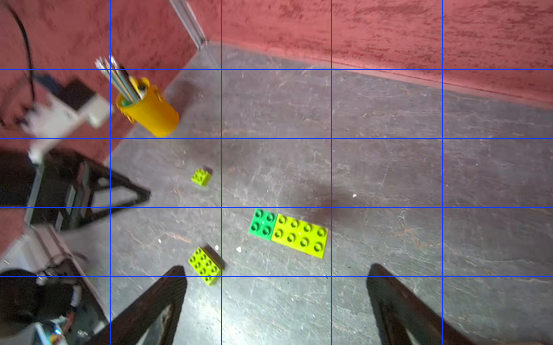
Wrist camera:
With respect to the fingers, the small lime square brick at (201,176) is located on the left.
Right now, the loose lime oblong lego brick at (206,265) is 316 mm from the gripper tips.
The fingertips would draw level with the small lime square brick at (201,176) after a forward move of 328 mm.
